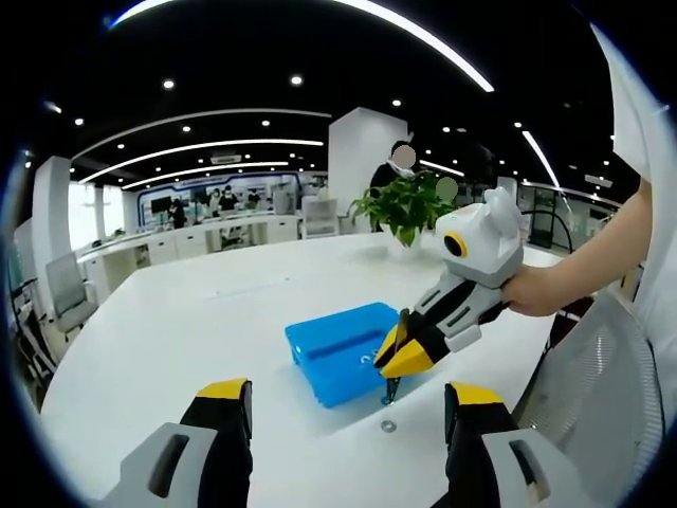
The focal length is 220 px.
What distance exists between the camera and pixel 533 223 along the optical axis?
4002 mm

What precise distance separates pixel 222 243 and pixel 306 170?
101.45 inches

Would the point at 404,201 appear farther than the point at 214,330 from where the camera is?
Yes

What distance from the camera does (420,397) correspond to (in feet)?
0.77

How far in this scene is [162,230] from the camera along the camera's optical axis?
12.484ft

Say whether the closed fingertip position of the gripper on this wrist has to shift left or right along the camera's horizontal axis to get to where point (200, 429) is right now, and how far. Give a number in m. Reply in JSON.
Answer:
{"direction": "left", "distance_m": 0.056}

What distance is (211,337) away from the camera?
13.15 inches

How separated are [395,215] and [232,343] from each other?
0.64m

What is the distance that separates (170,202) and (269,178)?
255.2cm

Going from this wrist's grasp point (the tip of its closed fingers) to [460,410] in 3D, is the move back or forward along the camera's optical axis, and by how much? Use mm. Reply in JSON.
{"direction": "back", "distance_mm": 39}

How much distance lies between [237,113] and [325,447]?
4379 mm

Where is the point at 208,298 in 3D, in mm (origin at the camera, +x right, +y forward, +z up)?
(-357, 479, -58)

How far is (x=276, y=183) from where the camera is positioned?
4.68m

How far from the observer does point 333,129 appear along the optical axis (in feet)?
11.02

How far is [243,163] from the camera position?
4.32 m

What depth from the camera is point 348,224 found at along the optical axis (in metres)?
3.18

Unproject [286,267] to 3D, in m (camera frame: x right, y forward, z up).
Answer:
(-0.217, 0.730, 0.029)

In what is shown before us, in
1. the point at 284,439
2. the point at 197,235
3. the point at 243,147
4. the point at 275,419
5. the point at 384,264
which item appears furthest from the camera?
the point at 243,147

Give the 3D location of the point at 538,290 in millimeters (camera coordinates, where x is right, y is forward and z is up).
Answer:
(182, 159, -14)

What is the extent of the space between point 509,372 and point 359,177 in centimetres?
317.5

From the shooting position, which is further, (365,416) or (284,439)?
(365,416)

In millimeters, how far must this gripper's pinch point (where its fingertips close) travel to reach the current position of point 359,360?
195

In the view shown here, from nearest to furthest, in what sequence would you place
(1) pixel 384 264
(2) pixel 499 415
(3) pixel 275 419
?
1. (2) pixel 499 415
2. (3) pixel 275 419
3. (1) pixel 384 264

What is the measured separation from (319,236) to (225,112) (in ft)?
8.71

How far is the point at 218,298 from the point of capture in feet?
1.59

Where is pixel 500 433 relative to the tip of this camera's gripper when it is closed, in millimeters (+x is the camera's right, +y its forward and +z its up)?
(51, -64, 1)

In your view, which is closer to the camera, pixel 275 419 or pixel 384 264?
pixel 275 419
